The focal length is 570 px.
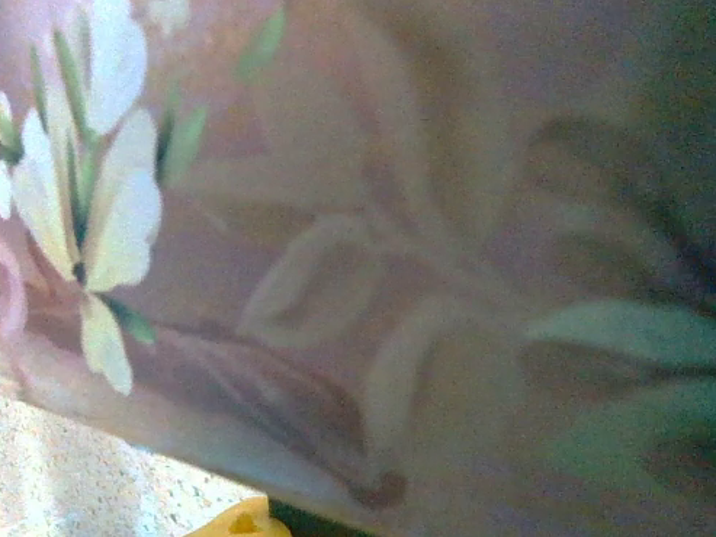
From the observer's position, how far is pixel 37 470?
1.028 ft

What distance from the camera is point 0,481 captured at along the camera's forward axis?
363 millimetres

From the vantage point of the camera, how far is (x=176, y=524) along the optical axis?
221 millimetres

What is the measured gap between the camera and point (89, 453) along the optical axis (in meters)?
0.260

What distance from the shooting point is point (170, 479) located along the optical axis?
8.52 inches

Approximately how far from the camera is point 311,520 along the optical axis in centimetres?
7.6

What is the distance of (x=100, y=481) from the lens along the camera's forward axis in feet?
0.850

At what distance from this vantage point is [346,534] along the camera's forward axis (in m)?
0.073

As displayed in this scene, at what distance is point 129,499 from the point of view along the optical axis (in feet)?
0.800
